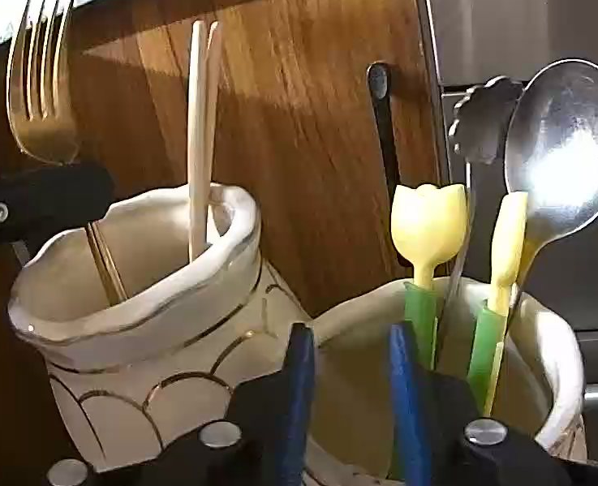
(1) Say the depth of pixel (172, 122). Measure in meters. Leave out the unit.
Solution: 0.384
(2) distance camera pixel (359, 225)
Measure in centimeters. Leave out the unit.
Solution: 38.0
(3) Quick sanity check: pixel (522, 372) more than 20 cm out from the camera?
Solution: no
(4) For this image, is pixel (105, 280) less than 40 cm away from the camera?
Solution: yes
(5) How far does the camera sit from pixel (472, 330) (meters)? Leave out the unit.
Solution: 0.143
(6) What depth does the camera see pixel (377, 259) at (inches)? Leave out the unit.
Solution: 15.3
